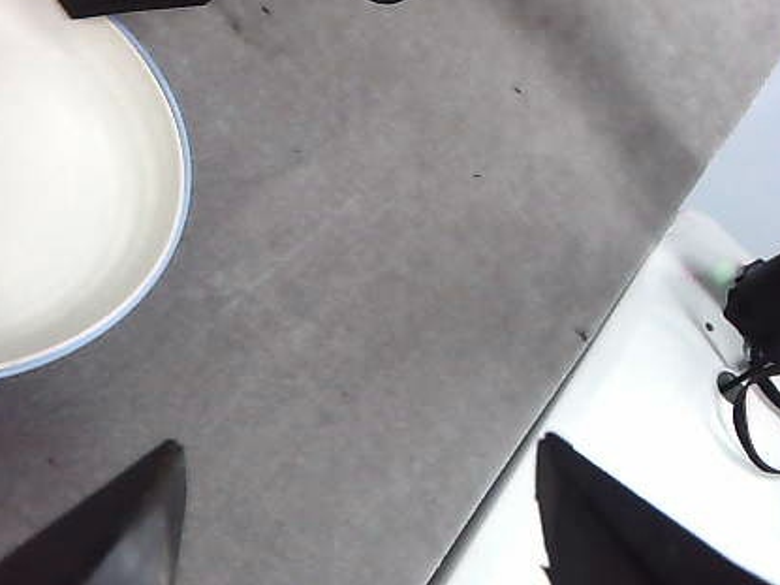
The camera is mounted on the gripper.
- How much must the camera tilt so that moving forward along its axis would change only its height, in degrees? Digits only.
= 37
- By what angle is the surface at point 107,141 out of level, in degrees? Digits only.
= 20
